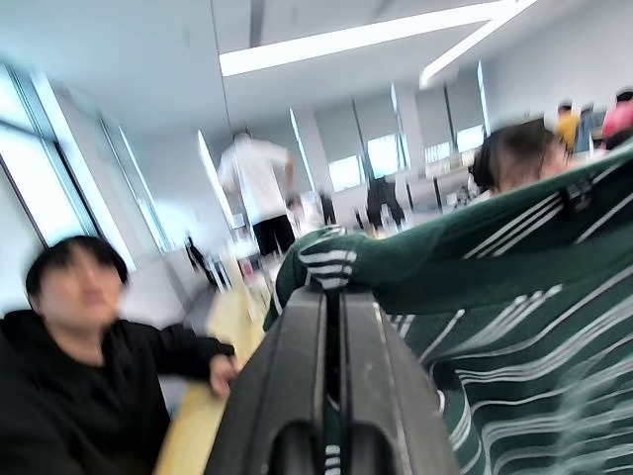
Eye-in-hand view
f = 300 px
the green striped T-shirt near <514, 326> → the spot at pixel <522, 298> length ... 1.3 centimeters
